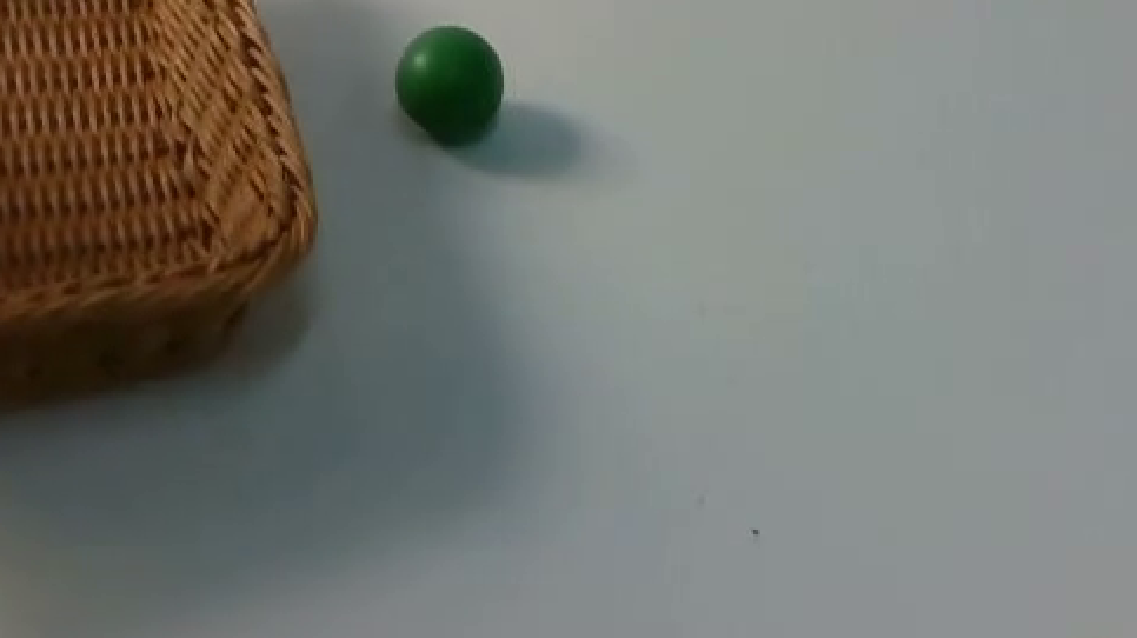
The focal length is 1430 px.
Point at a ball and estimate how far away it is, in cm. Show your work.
Position in the image: (446, 81)
Opposite edges: (410, 41), (493, 125)
Size in pixels = sqrt((493 - 410)^2 + (125 - 41)^2) = 118 px
Physical size ≈ 4.6 cm
Distance = focal length * physical size / size in pixels = 1430 * 4.6 / 118 = 55.7 cm
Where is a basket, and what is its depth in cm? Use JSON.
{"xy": [52, 109], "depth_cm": 57.6}
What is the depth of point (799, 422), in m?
0.491
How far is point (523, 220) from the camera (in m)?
0.557
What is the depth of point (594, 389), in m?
0.500
